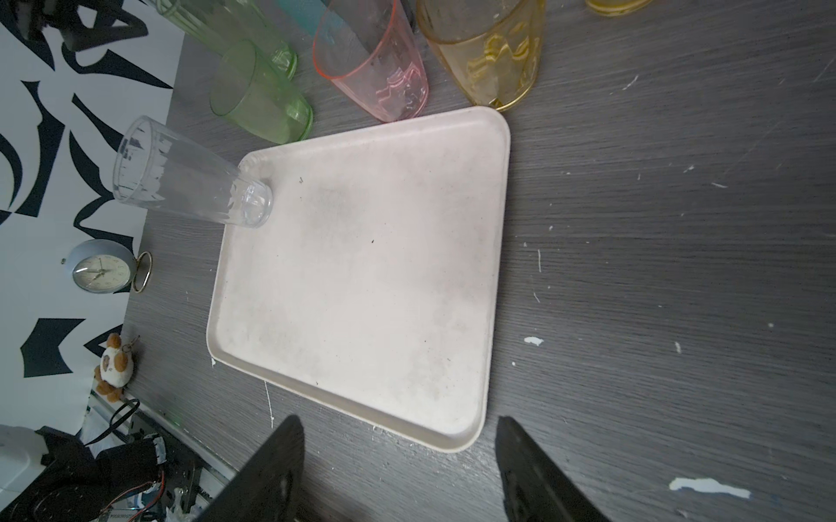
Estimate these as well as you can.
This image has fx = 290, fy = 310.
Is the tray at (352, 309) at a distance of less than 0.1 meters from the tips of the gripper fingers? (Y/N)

N.

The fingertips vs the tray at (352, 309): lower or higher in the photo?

Lower.

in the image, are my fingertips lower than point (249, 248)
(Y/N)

Y.

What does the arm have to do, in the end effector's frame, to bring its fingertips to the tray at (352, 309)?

Left 0.056 meters, down 0.086 meters and forward 0.186 meters.

